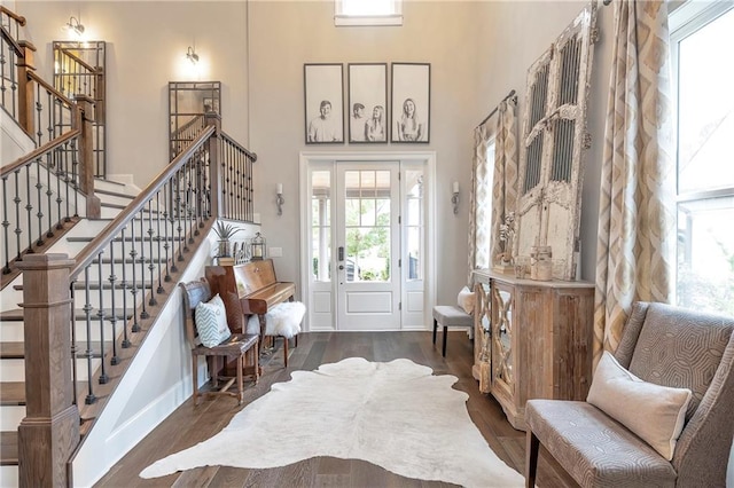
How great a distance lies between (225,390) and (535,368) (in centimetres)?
240

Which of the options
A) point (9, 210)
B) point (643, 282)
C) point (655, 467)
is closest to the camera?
point (655, 467)

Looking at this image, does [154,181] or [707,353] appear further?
[154,181]

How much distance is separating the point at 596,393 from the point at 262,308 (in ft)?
8.70

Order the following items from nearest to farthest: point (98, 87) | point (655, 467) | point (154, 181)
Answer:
point (655, 467)
point (154, 181)
point (98, 87)

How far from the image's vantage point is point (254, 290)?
3.80 m

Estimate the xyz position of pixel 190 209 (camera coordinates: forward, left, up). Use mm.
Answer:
(3475, 1684, 335)

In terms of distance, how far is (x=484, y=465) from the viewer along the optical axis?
2.03 m

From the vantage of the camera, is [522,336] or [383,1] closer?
[522,336]

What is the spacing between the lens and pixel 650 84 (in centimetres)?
188

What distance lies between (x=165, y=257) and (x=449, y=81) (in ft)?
14.0

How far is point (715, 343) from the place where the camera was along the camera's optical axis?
1.40 metres

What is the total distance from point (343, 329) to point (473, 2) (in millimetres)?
4908

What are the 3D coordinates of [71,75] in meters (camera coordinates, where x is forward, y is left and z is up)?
(5.03, 4.09, 2.34)

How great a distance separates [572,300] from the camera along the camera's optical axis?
89.0 inches

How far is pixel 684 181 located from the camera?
192 cm

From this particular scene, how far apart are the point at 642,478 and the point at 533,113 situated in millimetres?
2791

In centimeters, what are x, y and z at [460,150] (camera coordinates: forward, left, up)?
(515, -133, 133)

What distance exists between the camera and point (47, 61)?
5.08 metres

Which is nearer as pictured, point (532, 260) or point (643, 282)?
point (643, 282)

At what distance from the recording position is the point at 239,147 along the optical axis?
14.9 feet

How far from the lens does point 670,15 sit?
1904 mm

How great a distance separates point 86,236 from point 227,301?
1.55 meters
